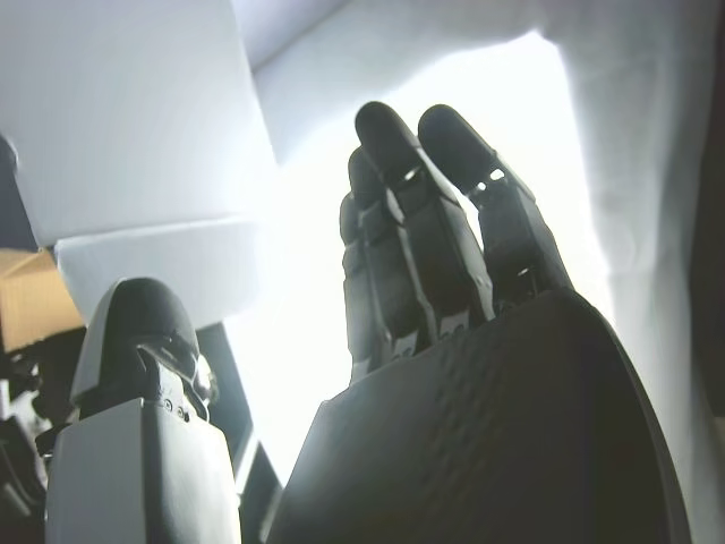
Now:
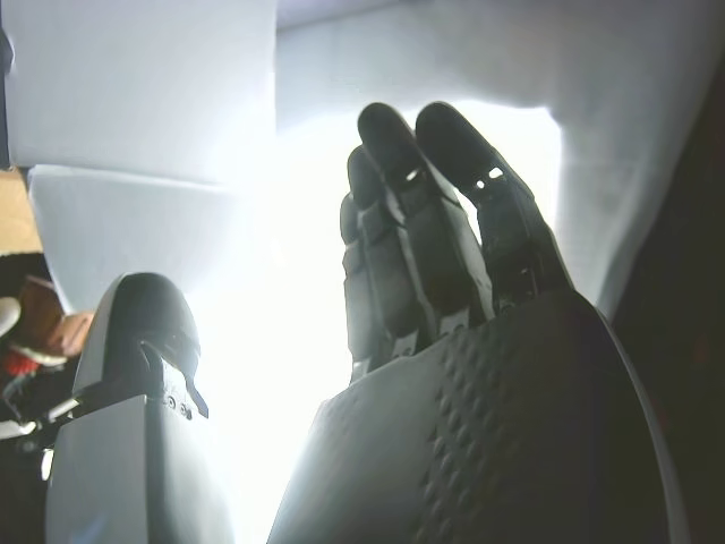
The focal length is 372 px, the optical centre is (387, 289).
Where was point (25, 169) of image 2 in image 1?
[51, 247]
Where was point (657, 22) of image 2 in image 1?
out of view
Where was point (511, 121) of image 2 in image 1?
[503, 60]
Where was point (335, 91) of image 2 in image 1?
[330, 96]
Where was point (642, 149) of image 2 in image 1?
[660, 35]
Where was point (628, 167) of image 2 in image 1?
[648, 61]
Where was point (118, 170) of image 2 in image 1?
[132, 227]
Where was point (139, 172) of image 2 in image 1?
[152, 224]
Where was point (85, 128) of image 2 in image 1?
[94, 198]
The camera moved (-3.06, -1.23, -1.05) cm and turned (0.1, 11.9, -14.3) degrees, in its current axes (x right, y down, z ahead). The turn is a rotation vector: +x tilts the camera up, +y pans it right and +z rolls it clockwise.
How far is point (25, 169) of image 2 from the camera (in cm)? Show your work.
Same point in image 1: (51, 247)
Lens distortion: too large to triangulate
Depth by eye: about 14.2 cm
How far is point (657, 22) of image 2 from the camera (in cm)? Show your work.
Same point in image 1: out of view, so can't triangulate
Depth by eye: about 23.9 cm
